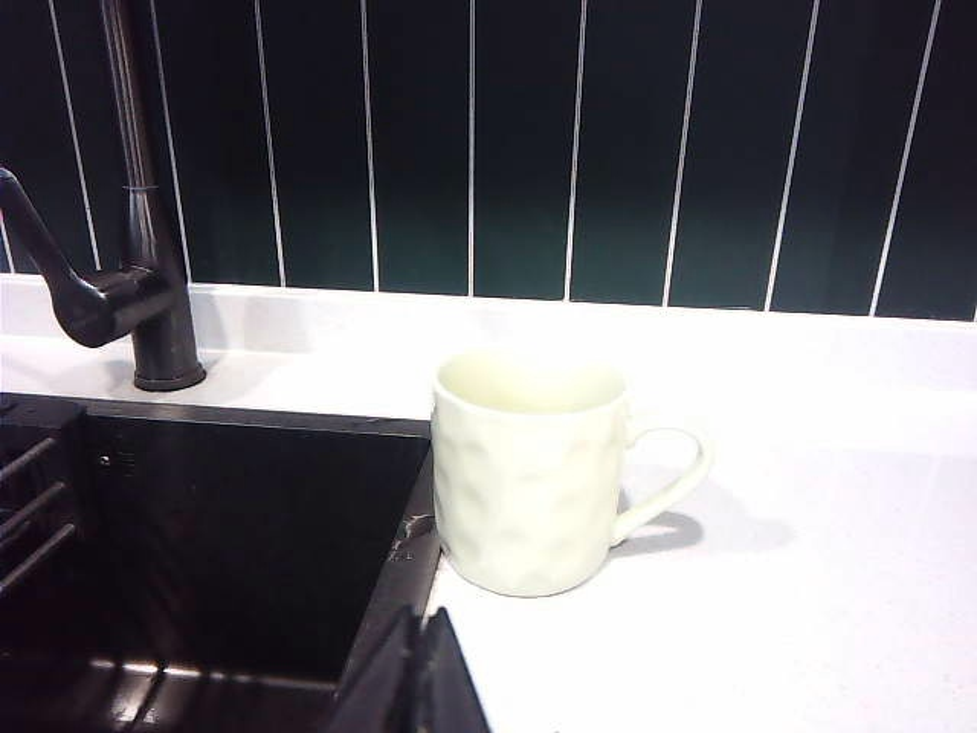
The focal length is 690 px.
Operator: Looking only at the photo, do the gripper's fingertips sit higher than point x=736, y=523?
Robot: No.
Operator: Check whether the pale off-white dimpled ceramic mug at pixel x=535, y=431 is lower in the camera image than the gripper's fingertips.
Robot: No.
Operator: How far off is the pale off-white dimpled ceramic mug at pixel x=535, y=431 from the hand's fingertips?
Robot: Around 17.8 cm.
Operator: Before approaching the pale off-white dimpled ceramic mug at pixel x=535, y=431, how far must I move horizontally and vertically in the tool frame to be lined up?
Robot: 2.0 cm right / 8.3 cm down.
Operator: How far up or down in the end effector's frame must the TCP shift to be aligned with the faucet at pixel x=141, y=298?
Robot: 12.3 cm down.
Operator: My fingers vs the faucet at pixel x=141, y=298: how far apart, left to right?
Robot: 23.5 cm left.
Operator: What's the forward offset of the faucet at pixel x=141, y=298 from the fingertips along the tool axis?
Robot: Around 35.1 cm.
